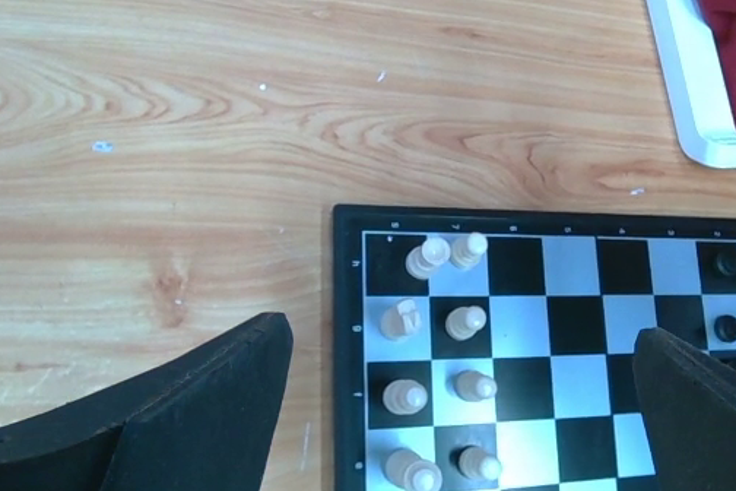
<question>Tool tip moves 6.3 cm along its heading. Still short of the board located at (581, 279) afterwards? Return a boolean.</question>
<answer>True</answer>
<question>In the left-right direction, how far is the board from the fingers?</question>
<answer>Looks like 6.3 cm right.</answer>
